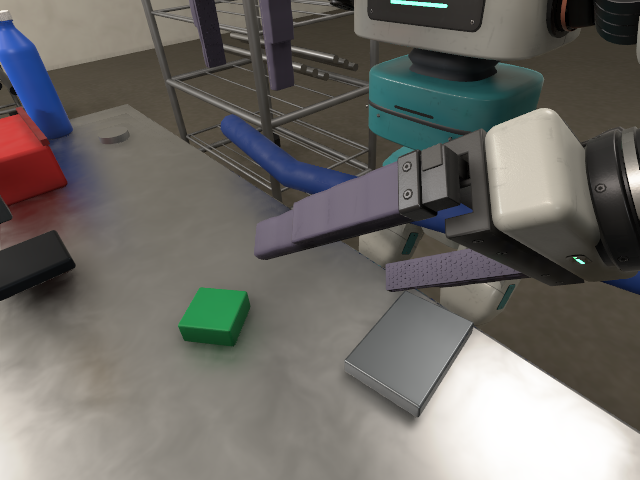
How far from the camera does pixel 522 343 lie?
4.765 feet

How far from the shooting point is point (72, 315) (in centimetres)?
52.5

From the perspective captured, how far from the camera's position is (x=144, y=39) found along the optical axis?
5.694 metres

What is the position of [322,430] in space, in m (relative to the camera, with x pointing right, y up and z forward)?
(0.002, -0.183, 0.385)

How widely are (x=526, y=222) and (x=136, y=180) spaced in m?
0.809

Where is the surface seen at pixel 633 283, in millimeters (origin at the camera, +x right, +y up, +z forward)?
(362, -50, 461)

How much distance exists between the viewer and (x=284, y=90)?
392.2 centimetres

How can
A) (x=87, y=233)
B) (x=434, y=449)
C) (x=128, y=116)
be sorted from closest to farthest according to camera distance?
(x=434, y=449)
(x=87, y=233)
(x=128, y=116)

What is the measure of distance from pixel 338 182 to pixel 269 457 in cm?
39.6

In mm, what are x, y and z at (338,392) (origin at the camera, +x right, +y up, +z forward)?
(19, -158, 416)

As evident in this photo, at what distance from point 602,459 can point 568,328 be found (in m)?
1.336

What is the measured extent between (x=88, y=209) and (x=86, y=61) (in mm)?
5844

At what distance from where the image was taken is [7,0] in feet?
15.118

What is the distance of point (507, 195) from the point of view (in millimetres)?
156

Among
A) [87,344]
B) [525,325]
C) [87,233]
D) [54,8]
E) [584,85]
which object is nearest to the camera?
[87,344]

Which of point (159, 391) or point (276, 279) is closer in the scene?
point (159, 391)

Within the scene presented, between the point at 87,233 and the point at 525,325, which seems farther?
the point at 525,325

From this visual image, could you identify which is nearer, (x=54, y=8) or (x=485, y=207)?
(x=485, y=207)

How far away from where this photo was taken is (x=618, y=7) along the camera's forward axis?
44.1 centimetres

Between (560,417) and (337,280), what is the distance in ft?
0.944

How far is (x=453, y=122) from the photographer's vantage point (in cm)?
62.7

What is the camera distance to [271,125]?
5.240 ft

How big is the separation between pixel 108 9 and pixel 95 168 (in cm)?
574.0
